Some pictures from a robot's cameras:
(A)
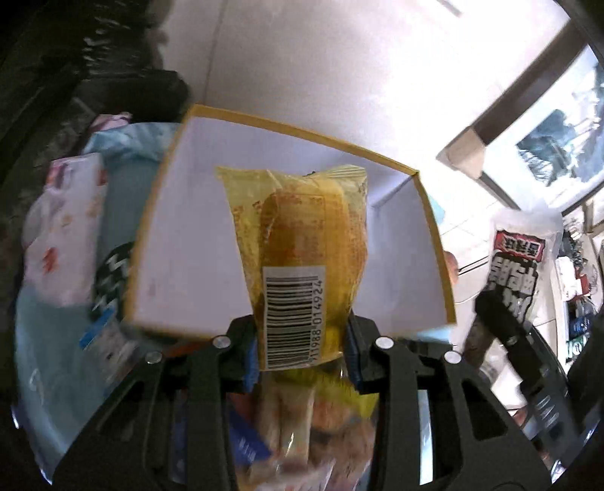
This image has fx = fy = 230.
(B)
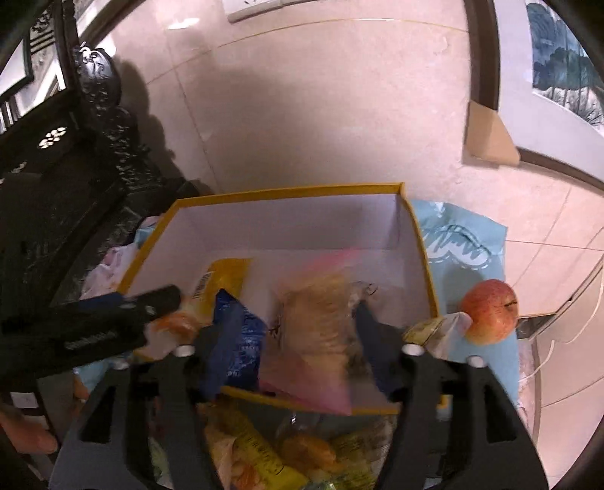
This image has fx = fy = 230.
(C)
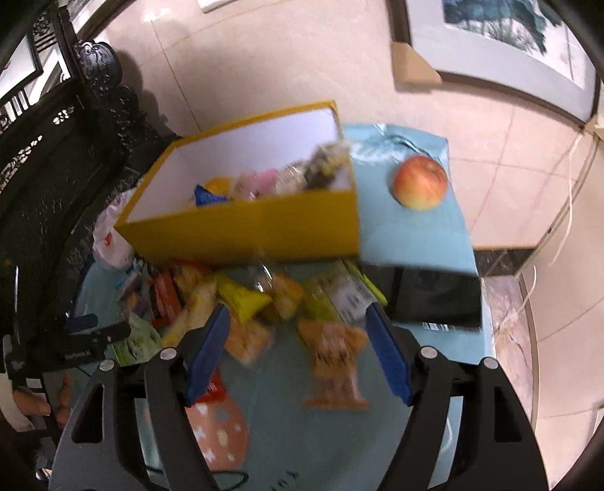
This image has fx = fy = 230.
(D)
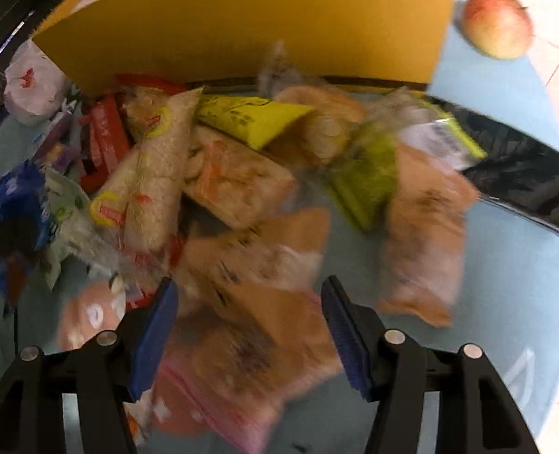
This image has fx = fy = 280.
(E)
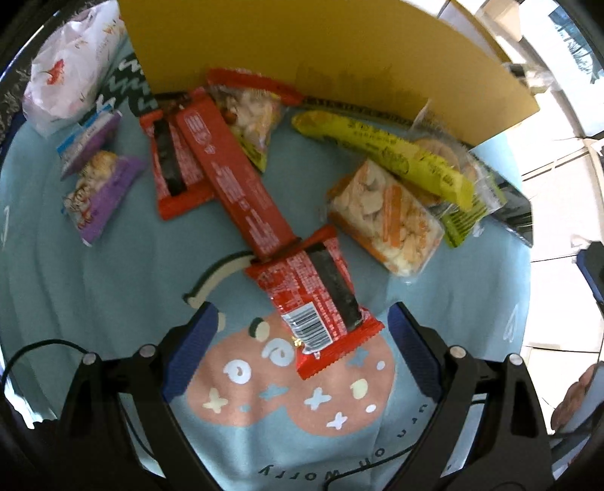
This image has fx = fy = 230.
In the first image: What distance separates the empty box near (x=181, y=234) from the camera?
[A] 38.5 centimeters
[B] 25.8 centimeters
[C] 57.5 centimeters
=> [B]
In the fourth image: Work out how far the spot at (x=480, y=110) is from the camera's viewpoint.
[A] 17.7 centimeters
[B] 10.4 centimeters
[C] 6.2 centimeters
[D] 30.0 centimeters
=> [A]
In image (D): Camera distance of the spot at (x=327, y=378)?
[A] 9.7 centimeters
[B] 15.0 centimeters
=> [B]
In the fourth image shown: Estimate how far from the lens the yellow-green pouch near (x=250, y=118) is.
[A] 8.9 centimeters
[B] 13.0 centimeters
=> [B]
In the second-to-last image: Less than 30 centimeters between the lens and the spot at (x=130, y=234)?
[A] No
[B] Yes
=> [B]
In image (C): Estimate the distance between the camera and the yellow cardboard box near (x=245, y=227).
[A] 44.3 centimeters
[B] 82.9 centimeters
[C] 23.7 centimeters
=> [C]
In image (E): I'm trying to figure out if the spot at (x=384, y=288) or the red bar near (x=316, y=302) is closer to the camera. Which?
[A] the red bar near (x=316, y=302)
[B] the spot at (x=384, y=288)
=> [A]
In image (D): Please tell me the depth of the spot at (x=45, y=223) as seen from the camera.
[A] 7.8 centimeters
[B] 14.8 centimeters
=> [B]
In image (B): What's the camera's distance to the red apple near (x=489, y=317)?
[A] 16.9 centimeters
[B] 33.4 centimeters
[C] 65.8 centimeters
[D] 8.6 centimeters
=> [A]
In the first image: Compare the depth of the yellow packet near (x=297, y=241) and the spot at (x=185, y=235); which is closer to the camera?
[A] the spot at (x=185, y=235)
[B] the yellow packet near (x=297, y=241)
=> [B]
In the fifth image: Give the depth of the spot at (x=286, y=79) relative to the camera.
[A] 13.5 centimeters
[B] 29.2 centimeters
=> [A]
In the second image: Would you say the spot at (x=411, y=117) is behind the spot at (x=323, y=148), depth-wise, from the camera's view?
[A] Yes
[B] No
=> [B]
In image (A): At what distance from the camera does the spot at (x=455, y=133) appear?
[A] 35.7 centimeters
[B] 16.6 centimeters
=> [A]
